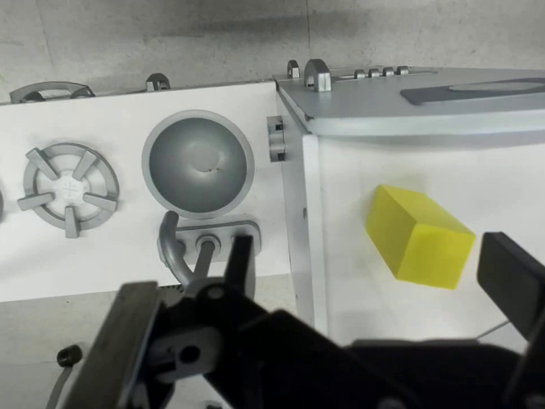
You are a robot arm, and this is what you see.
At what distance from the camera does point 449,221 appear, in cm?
20.0 centimeters
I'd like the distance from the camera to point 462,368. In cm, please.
8.6 centimeters
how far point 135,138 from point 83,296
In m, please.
0.807 meters
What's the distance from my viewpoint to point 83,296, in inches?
49.1 inches
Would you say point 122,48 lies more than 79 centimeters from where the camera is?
yes
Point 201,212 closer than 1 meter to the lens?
yes
